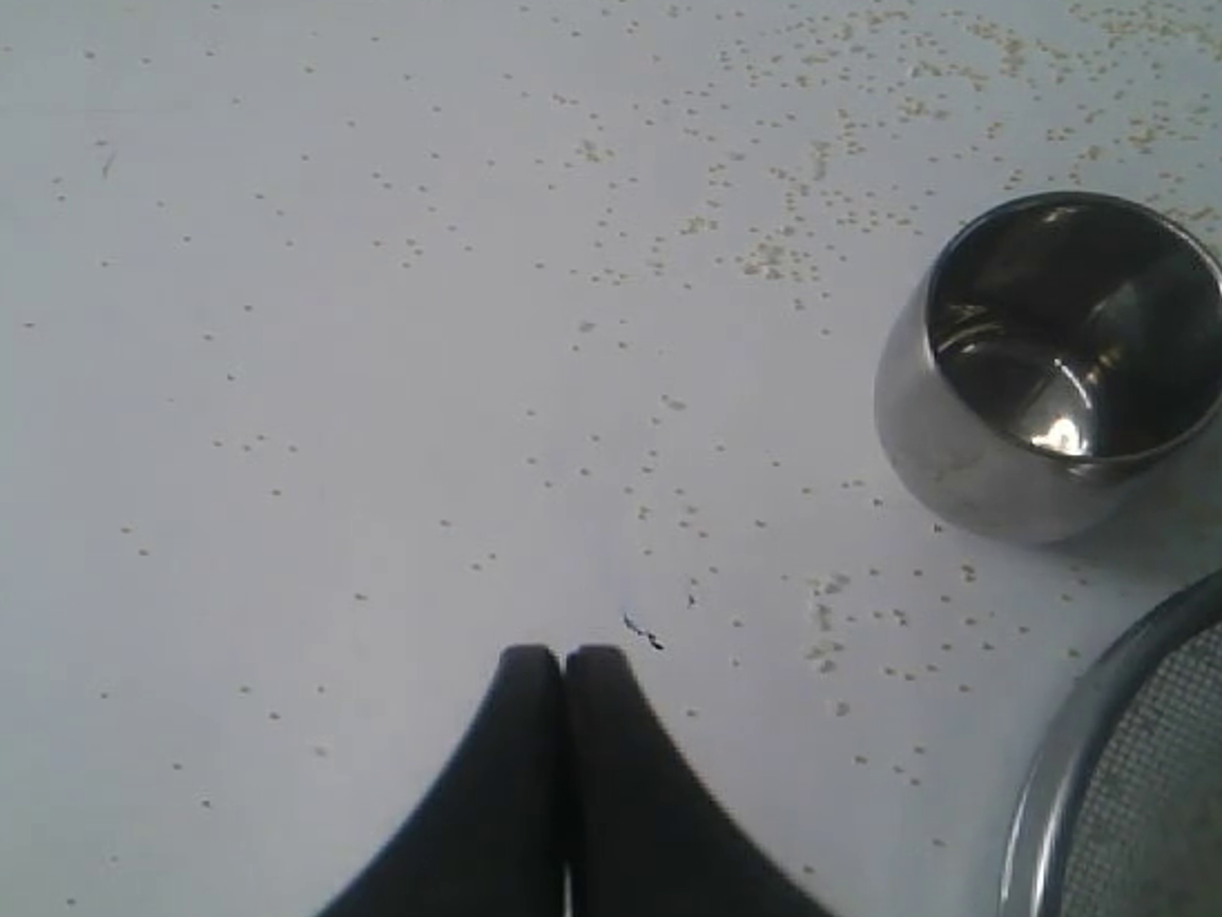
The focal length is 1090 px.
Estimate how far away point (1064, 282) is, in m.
0.28
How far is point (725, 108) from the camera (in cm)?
36.9
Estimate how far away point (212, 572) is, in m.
0.33
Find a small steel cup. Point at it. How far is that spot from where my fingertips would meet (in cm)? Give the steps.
Where the fingertips would meet: pixel (562, 727), depth ≈ 12.0 cm
Small steel cup: pixel (1067, 344), depth ≈ 30.1 cm
Ahead = object depth − fingertip depth = 30.1 − 12.0 = 18.1 cm
Right of the fingertips ≈ 14.0 cm
Down from the fingertips ≈ -5.6 cm
Straight-line distance = √(ahead² + right² + down²) = √(18.1² + 14.0² + (-5.6)²) = 23.6 cm
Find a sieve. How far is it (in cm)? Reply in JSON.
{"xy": [1131, 891], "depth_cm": 27.0}
